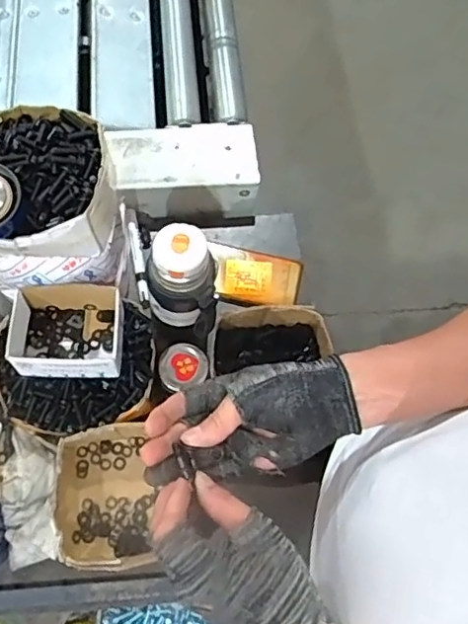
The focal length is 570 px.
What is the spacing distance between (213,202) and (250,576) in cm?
54.4

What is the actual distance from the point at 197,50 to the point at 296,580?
825mm

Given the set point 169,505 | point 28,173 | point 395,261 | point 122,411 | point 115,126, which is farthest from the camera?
point 395,261

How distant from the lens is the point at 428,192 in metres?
1.692

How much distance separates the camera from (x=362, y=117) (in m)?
1.698

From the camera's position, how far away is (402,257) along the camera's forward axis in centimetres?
161.6

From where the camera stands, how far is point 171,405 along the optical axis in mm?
476

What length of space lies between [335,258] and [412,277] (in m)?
0.213

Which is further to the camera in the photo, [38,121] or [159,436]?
[38,121]

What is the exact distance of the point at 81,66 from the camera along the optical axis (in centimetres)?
86.1

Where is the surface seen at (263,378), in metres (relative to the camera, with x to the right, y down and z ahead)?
(0.020, 0.050, 0.447)

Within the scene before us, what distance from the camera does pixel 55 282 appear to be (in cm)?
62.7

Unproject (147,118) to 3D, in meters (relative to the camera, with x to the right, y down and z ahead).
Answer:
(-0.129, -0.286, 0.815)

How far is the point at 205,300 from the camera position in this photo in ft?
2.021

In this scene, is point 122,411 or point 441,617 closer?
point 441,617

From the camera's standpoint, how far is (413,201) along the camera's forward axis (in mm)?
1682

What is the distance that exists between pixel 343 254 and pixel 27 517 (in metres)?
1.152

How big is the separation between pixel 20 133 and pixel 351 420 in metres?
0.423

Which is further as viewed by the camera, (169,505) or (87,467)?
(87,467)

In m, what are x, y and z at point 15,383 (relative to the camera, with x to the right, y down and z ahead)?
(-0.255, 0.082, 0.647)

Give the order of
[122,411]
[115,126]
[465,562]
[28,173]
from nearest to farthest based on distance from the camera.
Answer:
[465,562], [28,173], [122,411], [115,126]

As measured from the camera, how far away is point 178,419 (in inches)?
18.52

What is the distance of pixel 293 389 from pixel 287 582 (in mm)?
130
